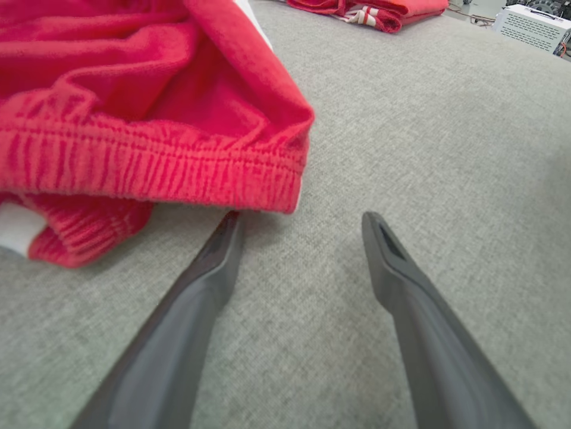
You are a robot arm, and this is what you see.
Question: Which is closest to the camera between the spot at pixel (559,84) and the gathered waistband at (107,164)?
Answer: the gathered waistband at (107,164)

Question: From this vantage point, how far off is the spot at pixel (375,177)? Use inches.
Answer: 5.4 inches

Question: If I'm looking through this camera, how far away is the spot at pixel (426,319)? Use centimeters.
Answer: 6.8 centimeters

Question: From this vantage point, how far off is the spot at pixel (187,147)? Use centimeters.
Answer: 8.6 centimeters

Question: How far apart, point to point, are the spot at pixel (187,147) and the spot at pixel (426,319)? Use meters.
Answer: 0.079 meters

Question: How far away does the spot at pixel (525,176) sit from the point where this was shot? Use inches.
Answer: 6.4 inches

